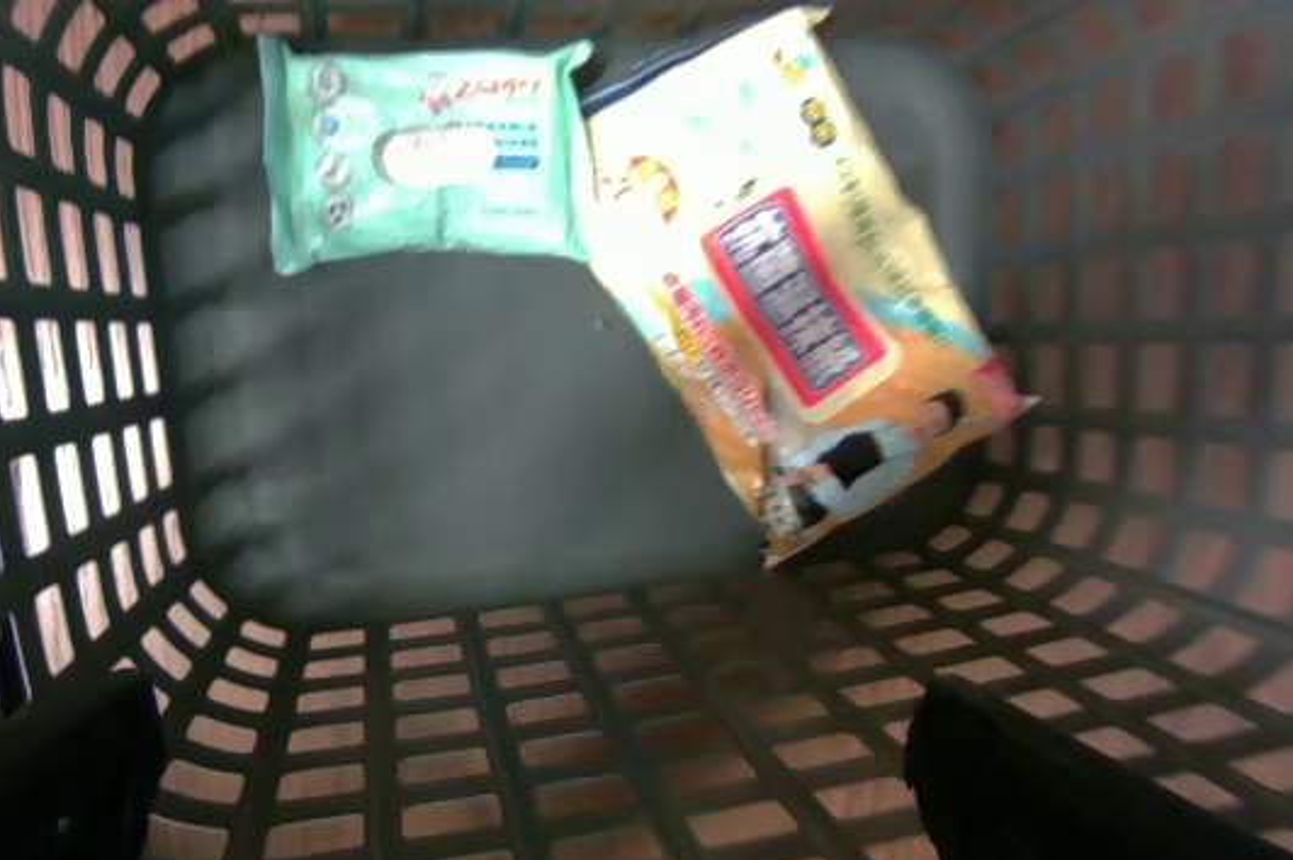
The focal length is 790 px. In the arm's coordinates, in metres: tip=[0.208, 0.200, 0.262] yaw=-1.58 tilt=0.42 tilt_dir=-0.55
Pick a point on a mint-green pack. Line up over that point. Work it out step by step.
Mint-green pack: pixel (424, 144)
Spot straight below the gripper: (398, 459)
Gap right in the picture: about 0.008 m
Gap up in the picture: about 0.122 m
Picture right, in the arm's axes = (cos(yaw), sin(yaw)) = (cos(-1.58), sin(-1.58)) = (-0.009, -1.000)
Picture up, in the arm's axes = (-sin(yaw), cos(yaw)) = (1.000, -0.009)
Move = gap right * picture right + gap up * picture up = 0.008 * (-0.009, -1.000) + 0.122 * (1.000, -0.009) = (0.122, -0.009) m
Target = tip + move = (0.208, 0.200) + (0.122, -0.009) = (0.330, 0.191) m
Length of the move = sqrt(0.122^2 + (-0.009)^2) = 0.122 m
Lined up to begin with (within 0.02 m)? 0.122 >= 0.02, so no
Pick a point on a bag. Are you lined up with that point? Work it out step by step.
Bag: pixel (764, 256)
Spot straight below the gripper: (398, 459)
Gap right in the picture: about 0.146 m
Gap up in the picture: about 0.087 m
Picture right, in the arm's axes = (cos(yaw), sin(yaw)) = (cos(-1.58), sin(-1.58)) = (-0.009, -1.000)
Picture up, in the arm's axes = (-sin(yaw), cos(yaw)) = (1.000, -0.009)
Move = gap right * picture right + gap up * picture up = 0.146 * (-0.009, -1.000) + 0.087 * (1.000, -0.009) = (0.086, -0.147) m
Target = tip + move = (0.208, 0.200) + (0.086, -0.147) = (0.294, 0.053) m
Length of the move = sqrt(0.086^2 + (-0.147)^2) = 0.170 m
Lined up (within 0.02 m)? 0.170 >= 0.02, so no
